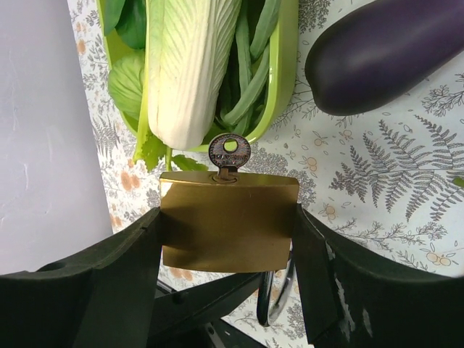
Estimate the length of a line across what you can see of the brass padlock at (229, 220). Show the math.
Physical size ≈ 6.9 cm
Opposite edges: (229, 134), (229, 272)
Size in pixels = 272 - 134 = 138 px
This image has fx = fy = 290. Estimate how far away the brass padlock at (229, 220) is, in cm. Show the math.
Distance from the camera = focal length · physical size / size in pixels = 290 · 6.9 / 138 = 14.5 cm
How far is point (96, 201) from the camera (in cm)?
76.0
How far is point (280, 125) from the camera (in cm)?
34.1
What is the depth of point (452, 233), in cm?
25.5
